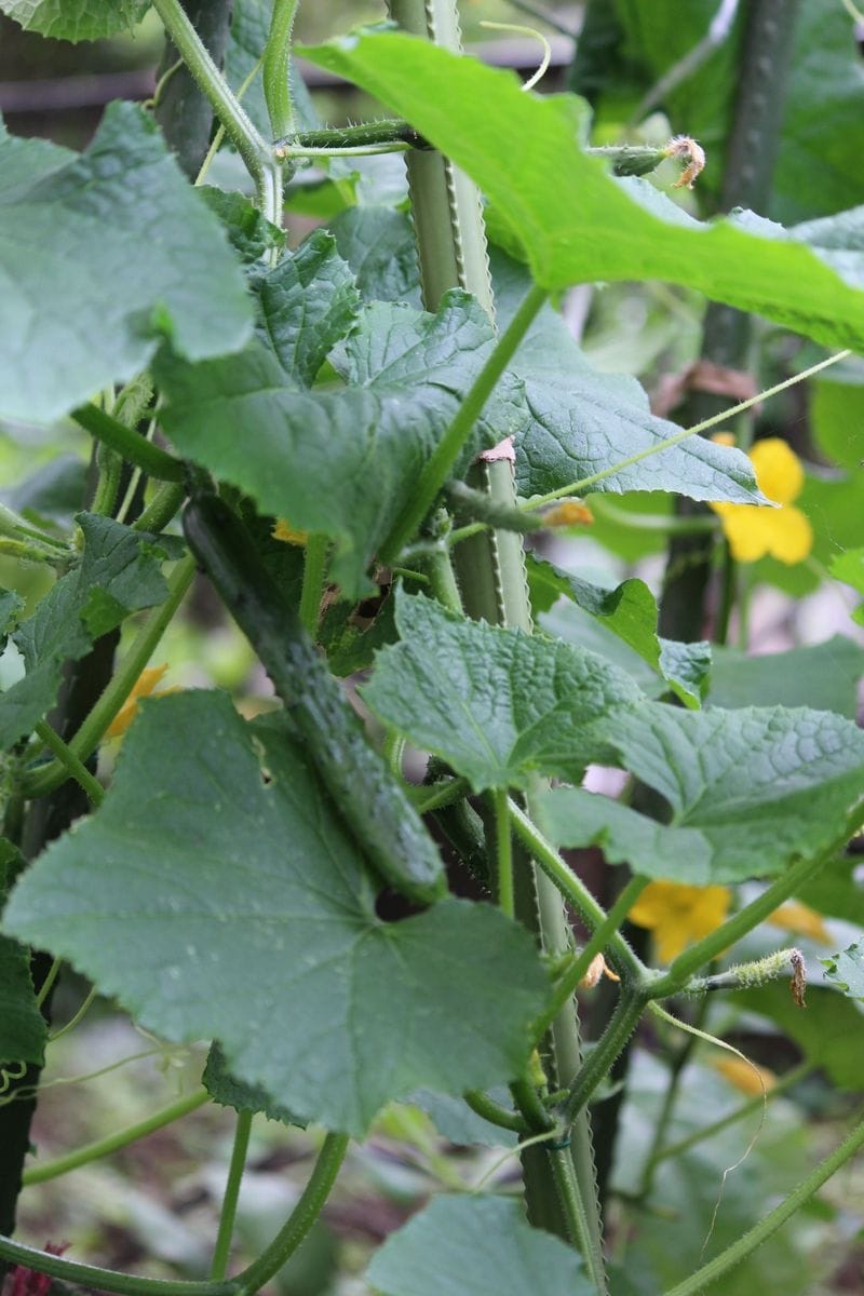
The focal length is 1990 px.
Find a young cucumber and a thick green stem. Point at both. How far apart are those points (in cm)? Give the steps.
Young cucumber: pixel (315, 702), depth ~ 81.7 cm
Thick green stem: pixel (460, 427), depth ~ 80.8 cm
Difference across the image ~ 12.7 cm
Depth difference = 81.7 - 80.8 = 0.9 cm
Distance = sqrt(difference across the image**2 + depth difference**2) = sqrt(12.7**2 + 0.9**2) = 12.7 cm
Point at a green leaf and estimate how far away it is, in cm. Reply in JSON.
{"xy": [339, 429], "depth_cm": 78.6}
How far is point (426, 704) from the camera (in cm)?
81.3
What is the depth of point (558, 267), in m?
0.785
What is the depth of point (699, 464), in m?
1.010
